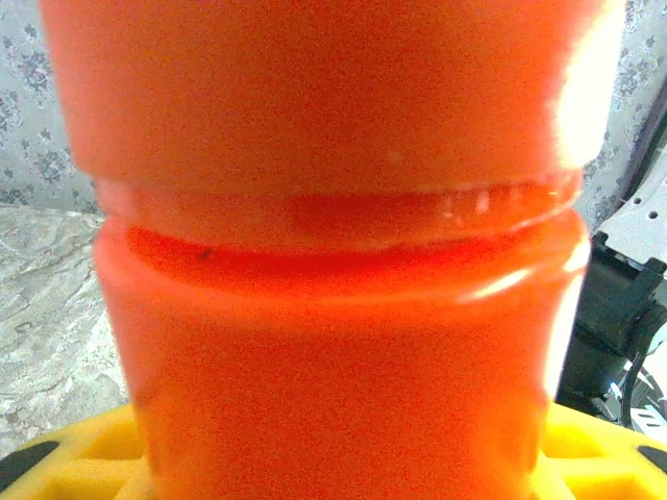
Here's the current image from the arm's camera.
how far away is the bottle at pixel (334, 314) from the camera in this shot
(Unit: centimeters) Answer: 4.8 cm.
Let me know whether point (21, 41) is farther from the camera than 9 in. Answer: Yep.
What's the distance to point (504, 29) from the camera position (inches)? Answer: 1.7 in.
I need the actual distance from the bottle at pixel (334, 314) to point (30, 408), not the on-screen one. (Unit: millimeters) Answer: 340 mm.
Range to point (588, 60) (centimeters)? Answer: 4.9 cm.
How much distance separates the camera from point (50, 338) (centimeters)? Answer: 34.6 cm.
